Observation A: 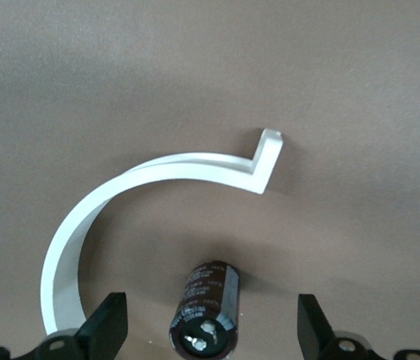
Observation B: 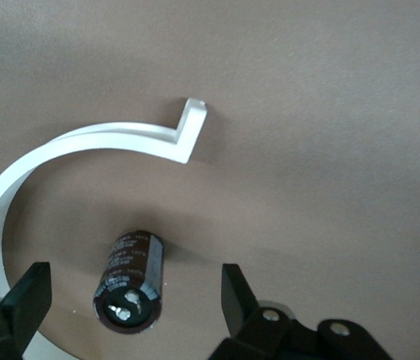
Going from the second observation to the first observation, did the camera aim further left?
Yes
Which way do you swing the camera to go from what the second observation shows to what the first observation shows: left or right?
Left
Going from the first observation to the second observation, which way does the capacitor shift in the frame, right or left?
Left
